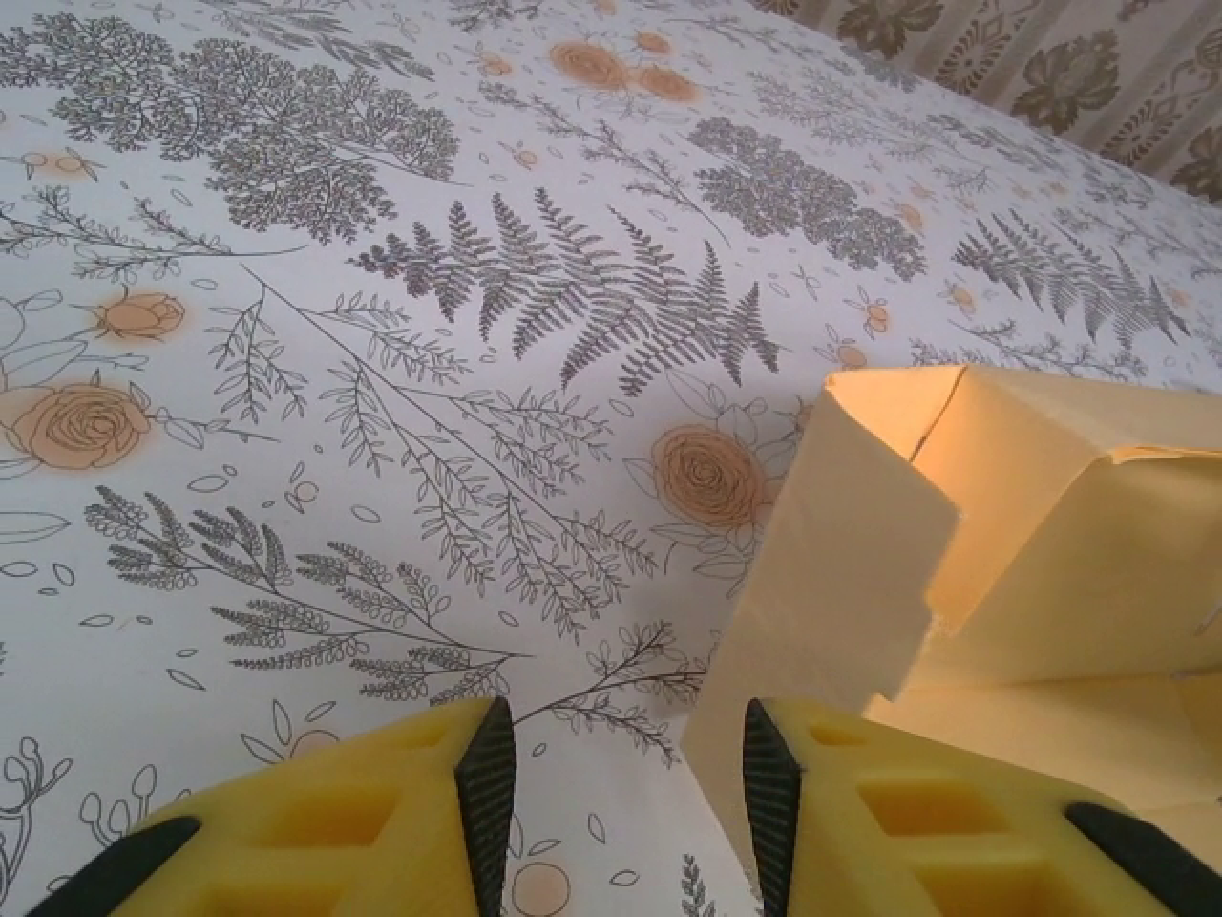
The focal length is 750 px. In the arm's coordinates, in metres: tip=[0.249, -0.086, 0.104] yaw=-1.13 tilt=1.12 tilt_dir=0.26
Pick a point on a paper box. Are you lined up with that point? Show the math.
Paper box: at (995, 535)
Going straight down, the gripper lands at: (490, 851)
Offset right in the image ≈ 0.081 m
Offset up in the image ≈ 0.047 m
Image right, in the arm's axes = (cos(yaw), sin(yaw)) = (cos(-1.13), sin(-1.13)) = (0.427, -0.904)
Image up, in the arm's axes = (-sin(yaw), cos(yaw)) = (0.904, 0.427)
Move = offset right × image right + offset up × image up = 0.081 × (0.427, -0.904) + 0.047 × (0.904, 0.427) = (0.077, -0.053) m
Target = tip + move = (0.249, -0.086) + (0.077, -0.053) = (0.326, -0.139) m
Distance to move = √(0.077² + (-0.053)²) = 0.093 m
Lined up (within 0.02 m)? 0.093 ≥ 0.02, so no
